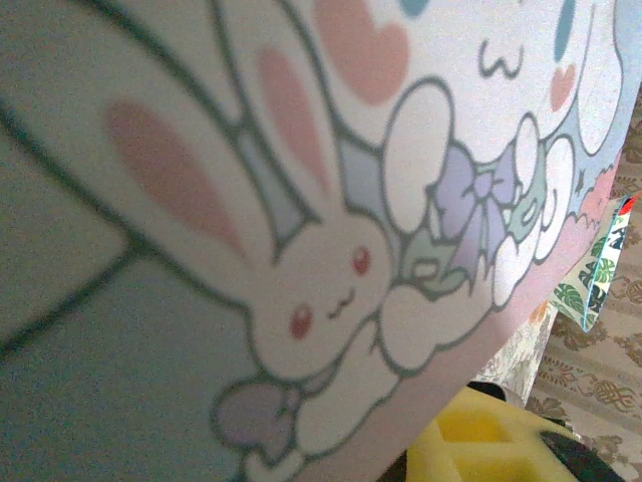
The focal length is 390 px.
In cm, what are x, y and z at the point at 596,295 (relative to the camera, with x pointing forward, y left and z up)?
(36.4, -25.6, -5.1)

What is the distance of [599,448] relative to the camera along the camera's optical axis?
0.50m

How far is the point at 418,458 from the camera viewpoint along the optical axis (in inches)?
2.20

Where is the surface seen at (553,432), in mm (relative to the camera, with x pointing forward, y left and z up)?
(61, -36, -30)

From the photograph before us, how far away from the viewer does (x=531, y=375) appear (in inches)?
19.55

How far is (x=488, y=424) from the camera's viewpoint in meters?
0.07

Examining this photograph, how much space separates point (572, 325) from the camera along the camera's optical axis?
1.818ft

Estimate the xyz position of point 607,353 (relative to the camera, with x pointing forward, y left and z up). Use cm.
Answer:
(52.1, -38.1, -15.1)

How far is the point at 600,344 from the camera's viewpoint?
1.733 ft

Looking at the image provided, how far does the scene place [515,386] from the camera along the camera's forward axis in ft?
1.45

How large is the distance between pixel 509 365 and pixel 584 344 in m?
0.23

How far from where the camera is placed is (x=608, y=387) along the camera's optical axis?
0.51m

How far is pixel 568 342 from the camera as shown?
1.808ft
